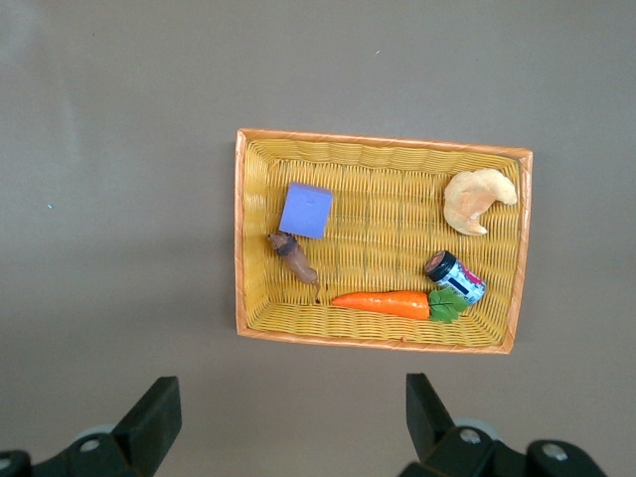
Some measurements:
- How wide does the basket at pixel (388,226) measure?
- ~390 millimetres.
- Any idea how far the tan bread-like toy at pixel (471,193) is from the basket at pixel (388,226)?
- ~125 millimetres.
